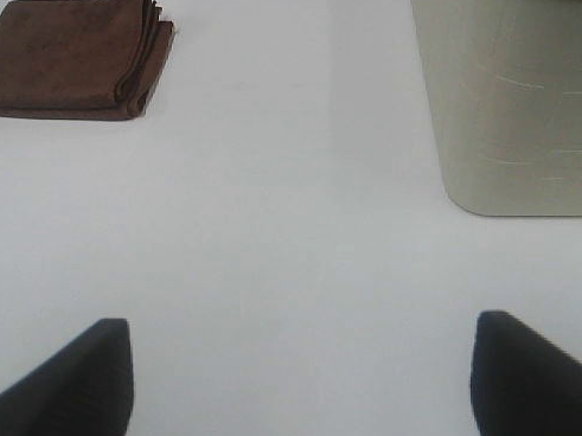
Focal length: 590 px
The estimated depth of the surface at column 216, row 160 from the camera is 48.0 cm.
The camera is separated from the surface at column 279, row 418 by 34.9 cm.
From the lens, the surface at column 16, row 202 is about 46.0 cm away.
The camera sees the surface at column 419, row 247 at a depth of 42.0 cm.
Between the surface at column 115, row 7 and the surface at column 152, row 369, the object deeper in the scene is the surface at column 115, row 7.
Seen from the camera, the surface at column 304, row 122 lies at a depth of 50.4 cm.
Between the surface at column 152, row 369 and the surface at column 279, row 418, the distance is 8.5 cm.
